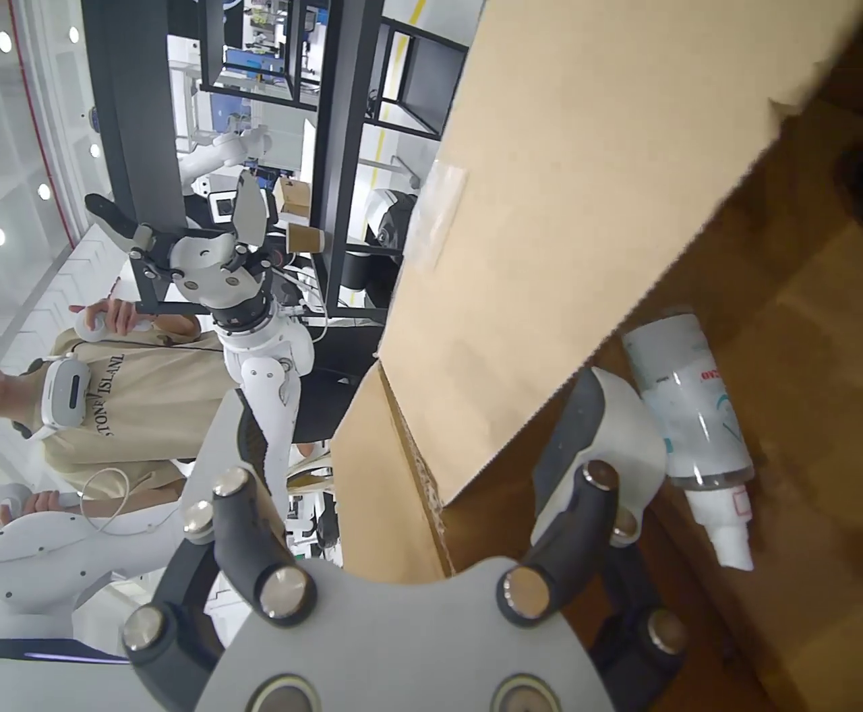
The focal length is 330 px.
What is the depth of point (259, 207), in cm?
27.1
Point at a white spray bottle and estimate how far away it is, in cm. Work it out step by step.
Location: (694, 417)
Endpoints: (658, 320), (745, 571)
Span in pixels = √((745 − 658)² + (571 − 320)²) = 266 px
Actual span ≈ 13.7 cm
Depth = focal length × actual span / span in pixels = 330 × 13.7 / 266 = 17.0 cm
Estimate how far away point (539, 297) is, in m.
0.103
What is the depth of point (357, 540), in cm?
23.1
